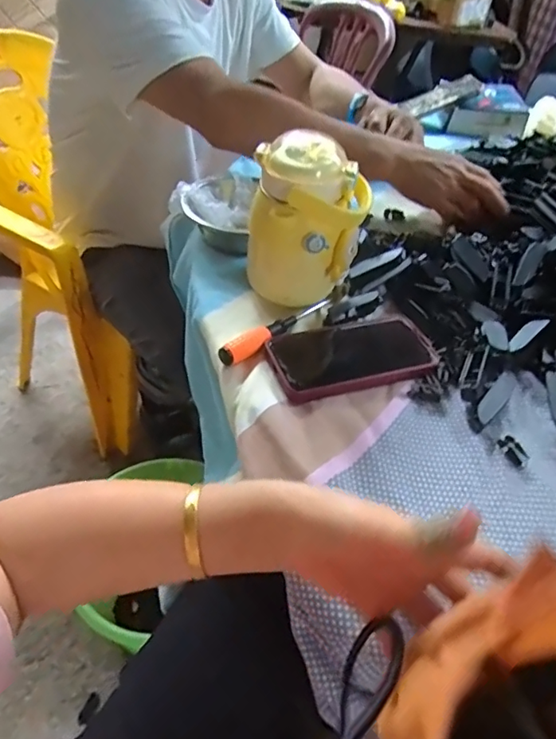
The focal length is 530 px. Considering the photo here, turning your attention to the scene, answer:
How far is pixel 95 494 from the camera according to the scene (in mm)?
338

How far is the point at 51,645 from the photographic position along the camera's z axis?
1.053m

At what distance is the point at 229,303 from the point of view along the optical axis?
581mm

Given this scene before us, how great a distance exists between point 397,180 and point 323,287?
10.60 inches

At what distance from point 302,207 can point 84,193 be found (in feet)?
2.397

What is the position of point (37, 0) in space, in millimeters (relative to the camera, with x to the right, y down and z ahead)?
(-954, -1468, 2100)

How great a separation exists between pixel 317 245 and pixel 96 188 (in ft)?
2.247

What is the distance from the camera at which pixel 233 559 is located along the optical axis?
30.6 cm

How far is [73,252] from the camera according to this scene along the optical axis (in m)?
1.018

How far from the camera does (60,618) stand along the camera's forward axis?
3.579 ft

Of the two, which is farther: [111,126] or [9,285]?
[9,285]

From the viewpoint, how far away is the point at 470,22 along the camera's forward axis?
205.5cm

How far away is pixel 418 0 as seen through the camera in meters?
2.098

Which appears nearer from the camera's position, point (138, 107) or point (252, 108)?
point (252, 108)

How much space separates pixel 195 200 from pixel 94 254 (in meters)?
0.505

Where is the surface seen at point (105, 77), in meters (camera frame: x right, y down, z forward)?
(-0.268, -0.454, 0.822)

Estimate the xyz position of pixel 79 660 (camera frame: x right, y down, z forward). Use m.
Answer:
(-0.386, 0.566, 1.035)

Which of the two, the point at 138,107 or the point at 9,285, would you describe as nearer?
the point at 138,107

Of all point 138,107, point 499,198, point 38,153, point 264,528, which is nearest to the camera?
point 264,528

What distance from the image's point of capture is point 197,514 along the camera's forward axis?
313 mm

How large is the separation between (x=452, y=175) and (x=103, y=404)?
0.941m

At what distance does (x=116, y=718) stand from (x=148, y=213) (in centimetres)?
83.0

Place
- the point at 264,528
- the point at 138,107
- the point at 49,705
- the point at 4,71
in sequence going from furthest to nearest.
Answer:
the point at 4,71 > the point at 49,705 > the point at 138,107 > the point at 264,528
